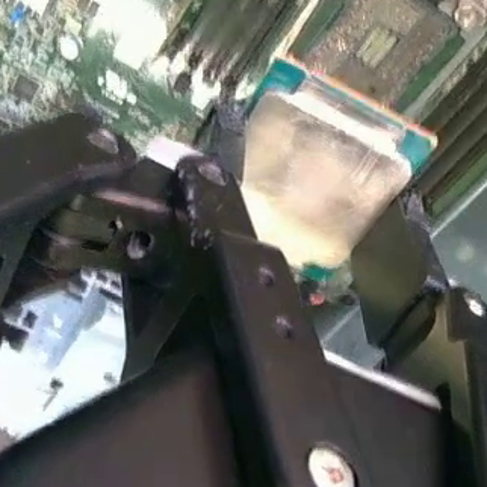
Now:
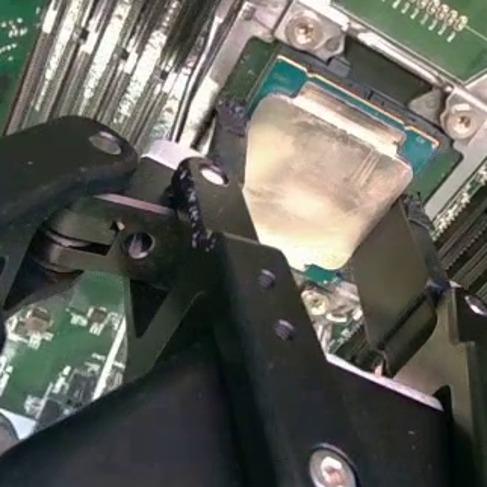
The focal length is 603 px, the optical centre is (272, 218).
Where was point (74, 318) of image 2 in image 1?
hidden
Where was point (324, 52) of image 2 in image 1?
out of view
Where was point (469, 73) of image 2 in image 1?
out of view
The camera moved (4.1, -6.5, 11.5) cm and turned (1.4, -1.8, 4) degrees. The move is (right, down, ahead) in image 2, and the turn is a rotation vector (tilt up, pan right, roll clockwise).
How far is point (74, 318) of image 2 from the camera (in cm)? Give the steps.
Match in image 1: hidden, so can't triangulate
Depth by eye ≈ 19.7 cm
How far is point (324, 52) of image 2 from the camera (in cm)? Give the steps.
Match in image 1: out of view, so can't triangulate
Depth by eye ≈ 14.3 cm
